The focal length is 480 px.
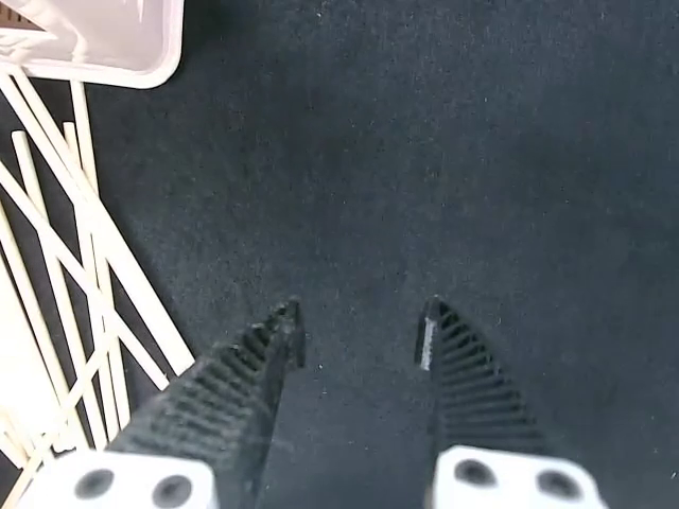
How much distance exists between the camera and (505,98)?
0.237 meters

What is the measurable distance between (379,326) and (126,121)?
6.44 inches

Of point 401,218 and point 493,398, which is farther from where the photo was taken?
point 401,218

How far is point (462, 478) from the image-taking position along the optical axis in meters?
0.075

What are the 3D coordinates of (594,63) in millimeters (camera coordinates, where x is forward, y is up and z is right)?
(235, 90, 127)

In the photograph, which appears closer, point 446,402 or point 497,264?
point 446,402

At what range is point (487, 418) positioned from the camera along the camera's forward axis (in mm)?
88

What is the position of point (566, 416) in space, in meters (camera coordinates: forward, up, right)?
(0.268, -0.093, 0.129)

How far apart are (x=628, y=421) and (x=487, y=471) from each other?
0.247m

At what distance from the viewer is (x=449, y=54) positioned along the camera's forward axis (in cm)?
23.3

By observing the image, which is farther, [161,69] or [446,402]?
[161,69]

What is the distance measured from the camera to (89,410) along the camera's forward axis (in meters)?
0.259

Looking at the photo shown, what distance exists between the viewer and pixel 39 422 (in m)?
0.258

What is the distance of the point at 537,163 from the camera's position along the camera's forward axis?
9.56 inches

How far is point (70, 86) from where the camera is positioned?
0.232 metres

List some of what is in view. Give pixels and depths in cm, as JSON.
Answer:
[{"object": "chopsticks", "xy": [64, 266], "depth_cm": 24.6}]

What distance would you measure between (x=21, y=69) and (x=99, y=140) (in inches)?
1.79

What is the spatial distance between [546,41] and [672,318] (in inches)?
6.34
